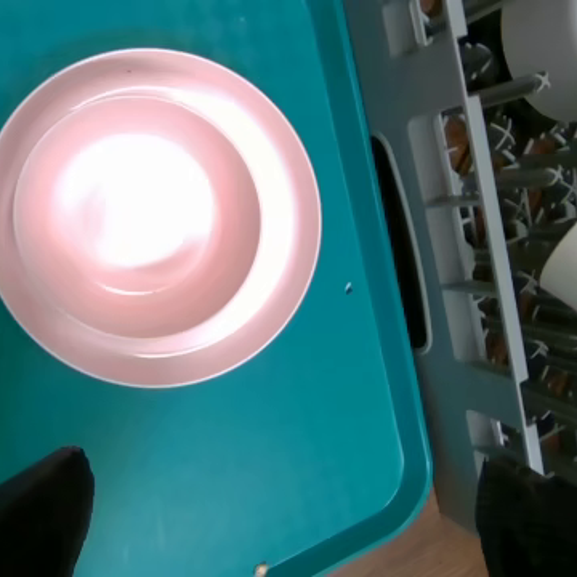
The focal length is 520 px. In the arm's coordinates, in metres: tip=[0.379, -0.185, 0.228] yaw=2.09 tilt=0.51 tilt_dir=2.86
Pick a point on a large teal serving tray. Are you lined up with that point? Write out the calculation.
Large teal serving tray: pixel (262, 465)
Going straight down, the gripper lands at: (141, 309)
Offset right in the image ≈ 0.078 m
Offset up in the image ≈ -0.113 m
Image right, in the arm's axes = (cos(yaw), sin(yaw)) = (cos(2.09), sin(2.09)) = (-0.496, 0.868)
Image up, in the arm's axes = (-sin(yaw), cos(yaw)) = (-0.868, -0.496)
Move = offset right · image right + offset up · image up = 0.078 · (-0.496, 0.868) + (-0.113) · (-0.868, -0.496) = (0.059, 0.124) m
Goal = tip + move = (0.379, -0.185) + (0.059, 0.124) = (0.438, -0.061) m
Length of the move = √(0.059² + 0.124²) = 0.137 m
Lined up (within 0.02 m)? 0.137 ≥ 0.02, so no
